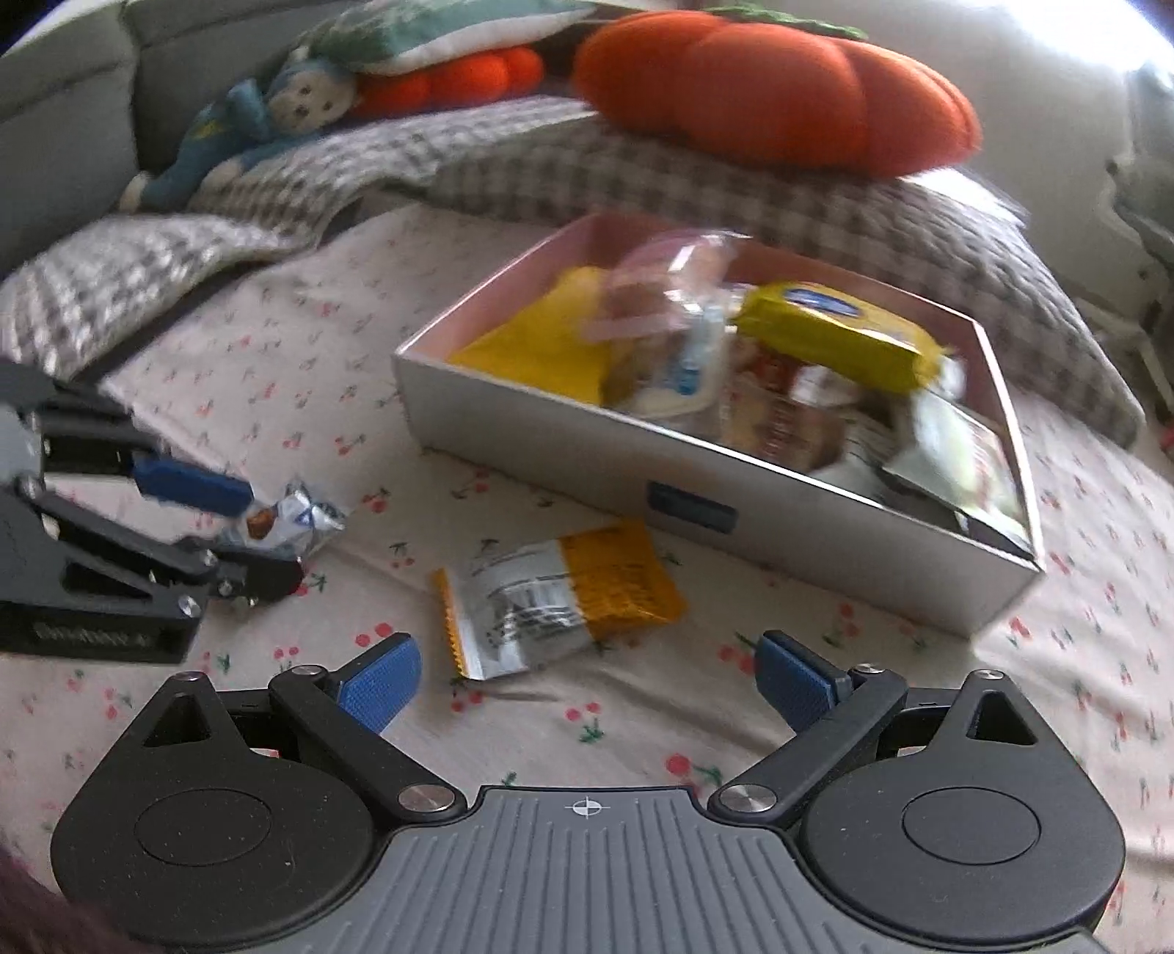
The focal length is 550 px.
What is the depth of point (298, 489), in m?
0.195
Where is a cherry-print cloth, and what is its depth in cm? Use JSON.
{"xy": [275, 382], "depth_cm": 27.0}
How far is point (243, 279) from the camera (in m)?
0.346
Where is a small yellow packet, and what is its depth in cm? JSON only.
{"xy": [536, 604], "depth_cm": 16.6}
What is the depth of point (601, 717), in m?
0.153
